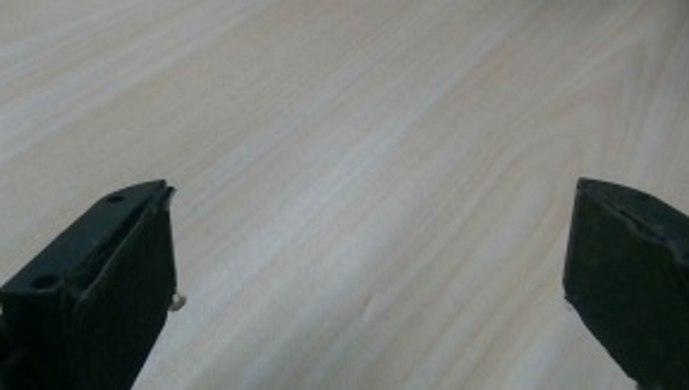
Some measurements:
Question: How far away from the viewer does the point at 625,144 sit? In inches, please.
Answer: 8 inches or so.

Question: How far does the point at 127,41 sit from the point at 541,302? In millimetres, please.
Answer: The distance is about 168 millimetres.

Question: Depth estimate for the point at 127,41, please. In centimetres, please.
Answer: It's 19 centimetres away.

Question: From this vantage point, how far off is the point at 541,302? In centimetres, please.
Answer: 15 centimetres or so.

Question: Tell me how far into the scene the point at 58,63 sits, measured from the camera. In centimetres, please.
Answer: About 18 centimetres.

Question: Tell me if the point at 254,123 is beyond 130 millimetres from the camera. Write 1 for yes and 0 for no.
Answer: 1

